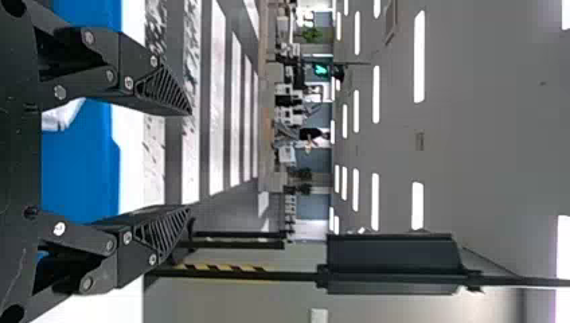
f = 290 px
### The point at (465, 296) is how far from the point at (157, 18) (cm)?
Just about 302.7 cm.

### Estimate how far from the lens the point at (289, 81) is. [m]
I'd estimate 7.966 m.

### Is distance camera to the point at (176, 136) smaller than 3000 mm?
Yes

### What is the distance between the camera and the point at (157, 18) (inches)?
Looks like 79.9 in.

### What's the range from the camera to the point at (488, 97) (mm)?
2623 mm, roughly.

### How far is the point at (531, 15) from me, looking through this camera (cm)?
It's roughly 214.8 cm from the lens.

